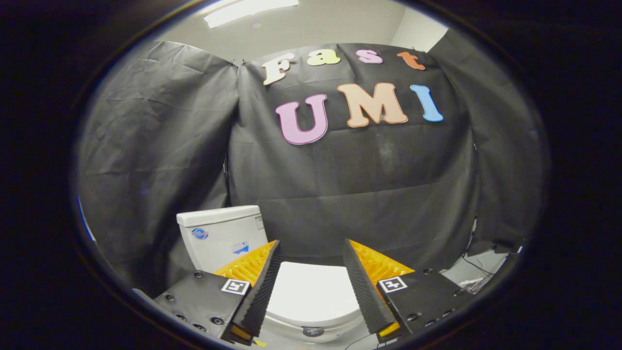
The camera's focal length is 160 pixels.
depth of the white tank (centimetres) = 47
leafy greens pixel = not in this picture
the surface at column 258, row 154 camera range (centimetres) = 90
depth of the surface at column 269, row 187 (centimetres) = 88
